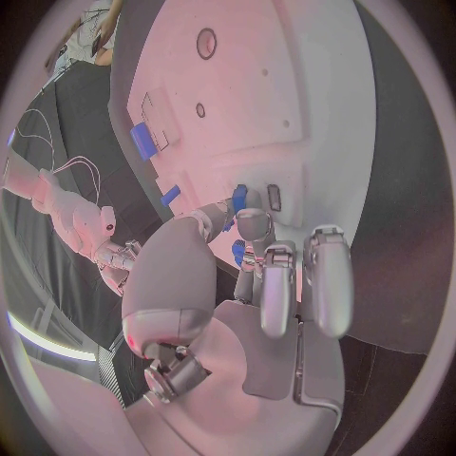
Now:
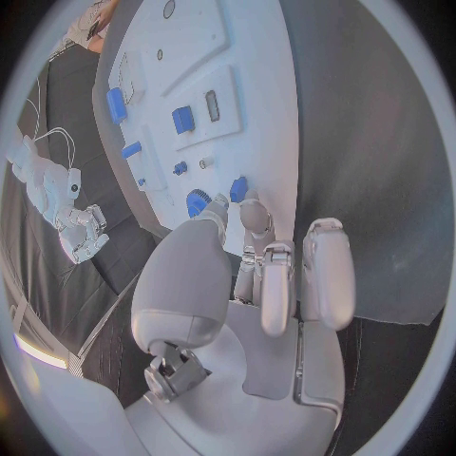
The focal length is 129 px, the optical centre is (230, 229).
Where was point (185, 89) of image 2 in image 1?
[240, 165]
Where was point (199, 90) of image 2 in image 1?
[259, 176]
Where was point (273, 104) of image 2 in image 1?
[336, 215]
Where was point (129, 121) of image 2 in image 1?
[161, 157]
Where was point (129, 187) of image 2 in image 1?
[160, 204]
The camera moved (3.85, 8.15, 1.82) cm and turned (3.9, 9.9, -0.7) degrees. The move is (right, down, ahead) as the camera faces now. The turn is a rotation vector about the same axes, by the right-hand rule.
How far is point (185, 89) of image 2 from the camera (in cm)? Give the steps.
Match in image 1: (240, 165)
Lens distortion: too large to triangulate
Depth by eye ≈ 10.7 cm
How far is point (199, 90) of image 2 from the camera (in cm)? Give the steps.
Match in image 1: (259, 176)
Lens distortion: too large to triangulate
Depth by eye ≈ 10.0 cm
